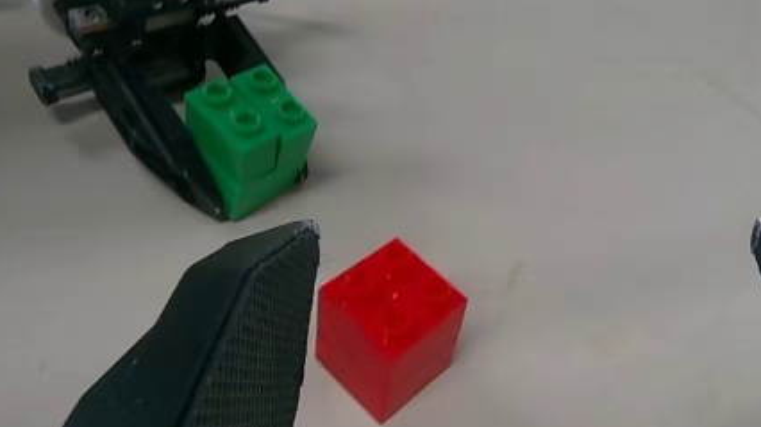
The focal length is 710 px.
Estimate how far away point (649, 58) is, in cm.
38.4
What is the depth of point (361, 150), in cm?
28.7
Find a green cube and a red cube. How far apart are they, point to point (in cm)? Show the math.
Green cube: pixel (250, 127), depth ≈ 22.9 cm
Red cube: pixel (390, 327), depth ≈ 18.4 cm
Gap in the image plane ≈ 7.4 cm
Depth gap = 22.9 − 18.4 = 4.5 cm
Straight-line distance = √(gap in the image plane² + depth gap²) = √(7.4² + 4.5²) = 8.7 cm
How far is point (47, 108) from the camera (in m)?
0.274
